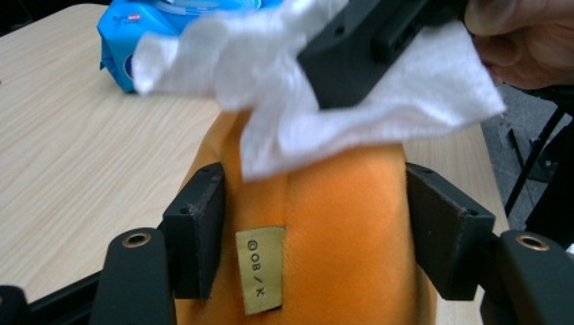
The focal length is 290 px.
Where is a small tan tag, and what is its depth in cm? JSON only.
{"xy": [260, 240], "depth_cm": 7.4}
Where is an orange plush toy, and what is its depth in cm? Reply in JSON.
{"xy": [336, 274], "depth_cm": 7.2}
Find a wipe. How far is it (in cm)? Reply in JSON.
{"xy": [433, 88], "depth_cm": 8.4}
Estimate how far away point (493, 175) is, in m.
0.238
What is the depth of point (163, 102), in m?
0.297
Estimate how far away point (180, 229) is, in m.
0.066
